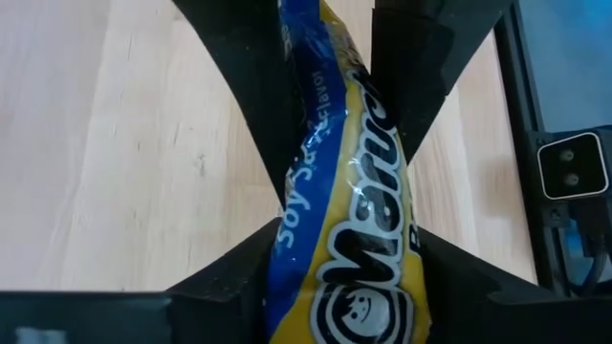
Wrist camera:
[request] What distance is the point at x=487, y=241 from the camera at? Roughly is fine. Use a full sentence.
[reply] The point at x=487, y=241 lies at roughly 0.24 m from the camera.
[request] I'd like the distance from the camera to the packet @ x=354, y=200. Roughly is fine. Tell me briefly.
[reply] The packet @ x=354, y=200 appears at a camera distance of 0.07 m.
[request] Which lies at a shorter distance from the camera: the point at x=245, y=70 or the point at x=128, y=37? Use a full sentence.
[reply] Of the point at x=245, y=70 and the point at x=128, y=37, the shallower in depth is the point at x=245, y=70.
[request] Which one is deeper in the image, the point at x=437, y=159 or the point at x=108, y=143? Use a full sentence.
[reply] Ranking the point at x=108, y=143 and the point at x=437, y=159 by depth, the farther comes out as the point at x=437, y=159.
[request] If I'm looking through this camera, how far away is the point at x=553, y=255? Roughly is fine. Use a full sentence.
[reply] Measured from the camera, the point at x=553, y=255 is 0.24 m away.
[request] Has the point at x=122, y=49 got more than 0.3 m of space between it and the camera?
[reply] No
